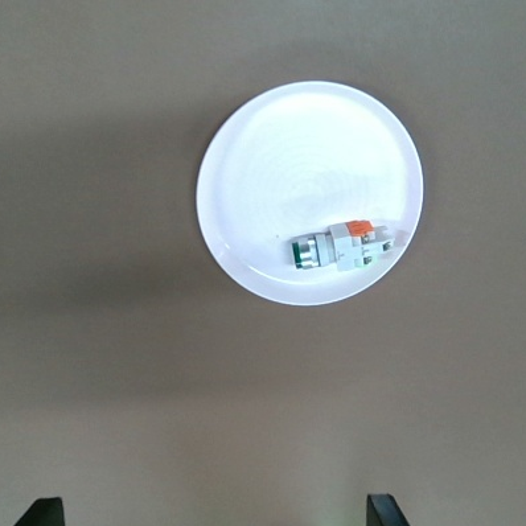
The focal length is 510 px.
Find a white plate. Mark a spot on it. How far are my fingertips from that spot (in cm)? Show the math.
Where the fingertips would meet: pixel (216, 505), depth ≈ 16.4 cm
White plate: pixel (313, 155), depth ≈ 41.5 cm
Forward = object depth - fingertip depth = 41.5 - 16.4 = 25.1 cm
Right of the fingertips ≈ 6.2 cm
Down from the fingertips ≈ -19.3 cm
Total distance = √(forward² + right² + down²) = √(25.1² + 6.2² + (-19.3)²) = 32.3 cm
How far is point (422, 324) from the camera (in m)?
0.489
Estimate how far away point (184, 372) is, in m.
0.520
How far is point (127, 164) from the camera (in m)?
0.426
